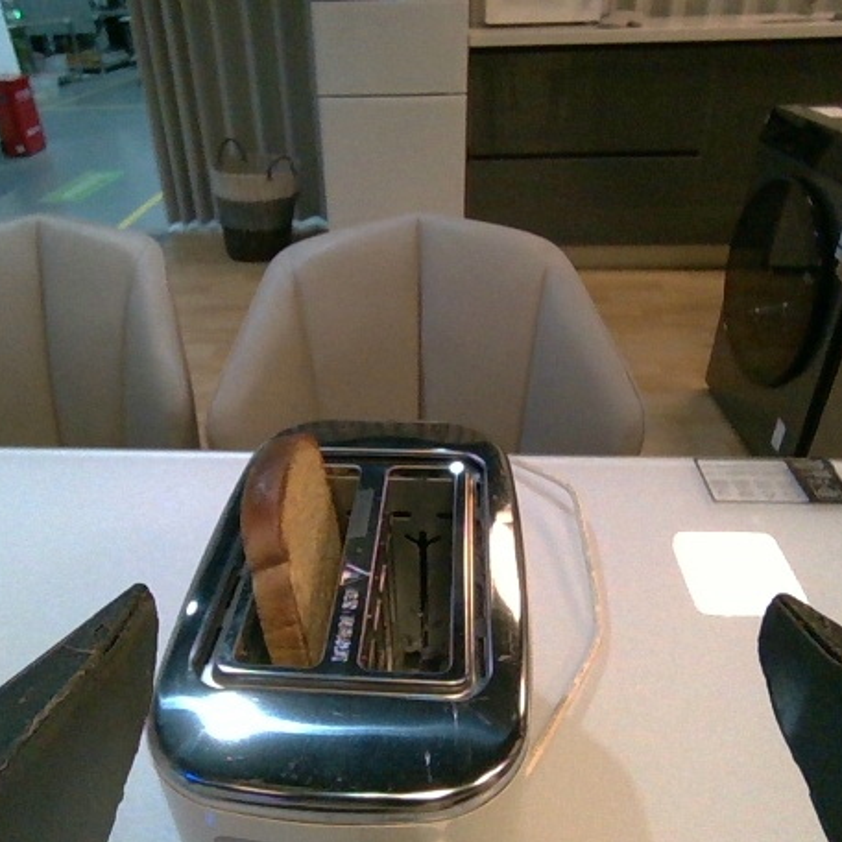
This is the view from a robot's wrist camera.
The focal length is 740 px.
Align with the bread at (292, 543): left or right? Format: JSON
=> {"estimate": "left"}
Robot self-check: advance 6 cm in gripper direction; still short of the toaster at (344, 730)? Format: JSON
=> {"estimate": true}
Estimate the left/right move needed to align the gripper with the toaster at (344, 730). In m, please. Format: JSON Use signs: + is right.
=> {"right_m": -0.028}
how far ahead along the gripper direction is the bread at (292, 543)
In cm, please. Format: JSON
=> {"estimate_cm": 18.4}
